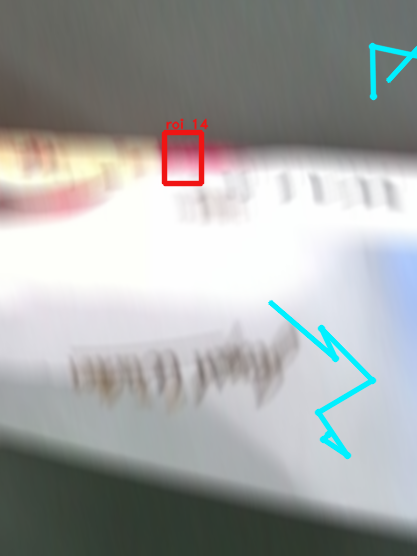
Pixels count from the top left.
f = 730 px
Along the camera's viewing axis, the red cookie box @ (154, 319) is 10 cm out.
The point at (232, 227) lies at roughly 10 cm from the camera.
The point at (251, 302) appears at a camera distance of 9 cm.
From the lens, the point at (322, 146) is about 17 cm away.
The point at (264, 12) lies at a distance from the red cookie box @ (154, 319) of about 10 cm.
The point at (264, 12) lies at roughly 17 cm from the camera.
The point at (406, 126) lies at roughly 17 cm from the camera.
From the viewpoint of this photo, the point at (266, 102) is 17 cm away.
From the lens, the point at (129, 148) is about 18 cm away.
